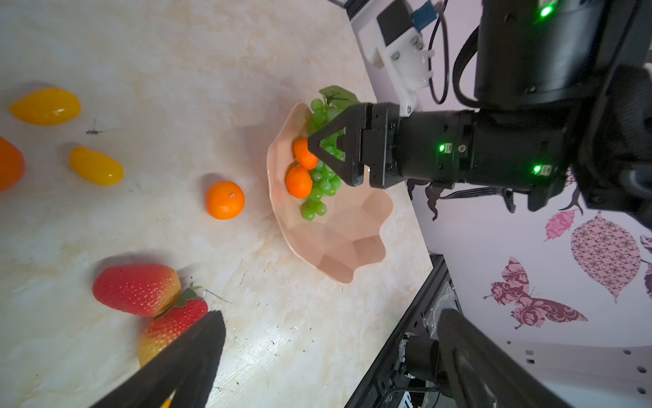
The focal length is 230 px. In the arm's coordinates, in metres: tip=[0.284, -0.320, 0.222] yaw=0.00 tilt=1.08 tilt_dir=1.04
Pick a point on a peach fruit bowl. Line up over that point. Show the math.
Peach fruit bowl: at (339, 243)
Spot straight below the gripper: (192, 308)
Error right in the image ≈ 0.190 m
Error up in the image ≈ 0.085 m
Image right, in the arm's axes = (cos(yaw), sin(yaw)) = (cos(0.00), sin(0.00)) = (1.000, 0.000)
Image up, in the arm's axes = (-sin(yaw), cos(yaw)) = (0.000, 1.000)
Move = error right × image right + error up × image up = 0.190 × (1.000, 0.000) + 0.085 × (0.000, 1.000) = (0.190, 0.085) m
Goal = tip + move = (0.284, -0.320) + (0.190, 0.085) = (0.474, -0.235) m
Length of the move = √(0.190² + 0.085²) = 0.208 m
Lined up to begin with (within 0.02 m)? 0.208 ≥ 0.02, so no
